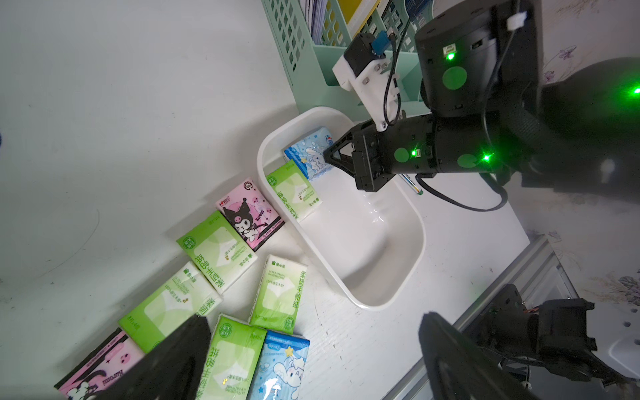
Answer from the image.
Prompt: By how much should the gripper move forward to bring its tips level with the light green pack seen at [223, 256]? Answer in m.
Response: 0.134m

Prompt: how far do my fingers have to go to hit the blue pack seen at [276, 382], each way
Answer in m.
Response: 0.041m to the left, then 0.182m down, then 0.066m forward

Prompt: What lateral offset do the fingertips have to make up to be aligned with the light green pack seen at [223, 256]? Answer in m.
Response: 0.103m to the left

Prompt: Give the lateral move that would center the gripper on the box seen at [274, 313]. Answer in m.
Response: 0.047m to the left

Prompt: gripper pushed 0.2m where it points... still short of the box seen at [274, 313]?
Response: no

